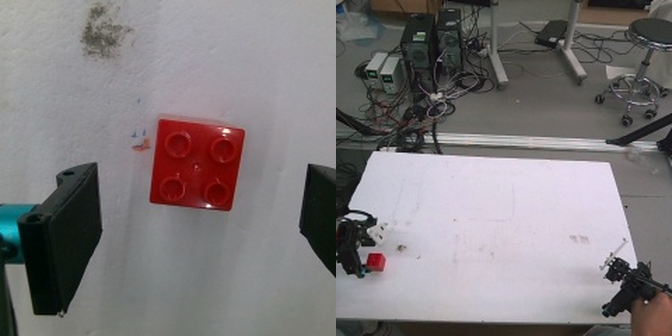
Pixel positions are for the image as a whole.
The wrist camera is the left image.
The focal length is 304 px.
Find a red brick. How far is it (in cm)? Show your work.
Pixel: (198, 164)
Edges: (154, 159), (238, 170)
Size in pixels = sqrt((238 - 154)^2 + (170 - 159)^2) = 85 px
Real size: about 3.0 cm
Depth = focal length * real size / size in pixels = 304 * 3.0 / 85 = 10.7 cm
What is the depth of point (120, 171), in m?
0.149
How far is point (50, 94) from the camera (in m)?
0.141
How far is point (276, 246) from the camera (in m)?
0.158
